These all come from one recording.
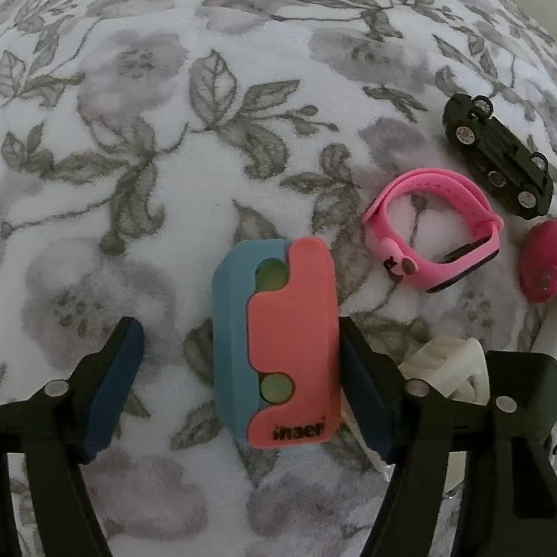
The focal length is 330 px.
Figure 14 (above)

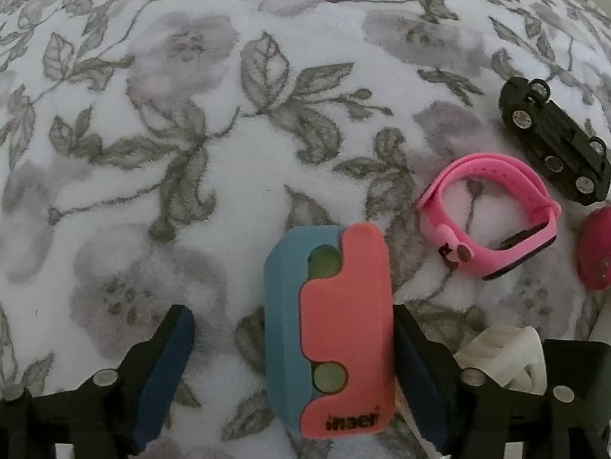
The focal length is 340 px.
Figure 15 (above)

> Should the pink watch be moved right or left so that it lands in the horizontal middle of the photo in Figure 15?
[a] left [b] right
a
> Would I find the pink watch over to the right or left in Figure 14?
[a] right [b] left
a
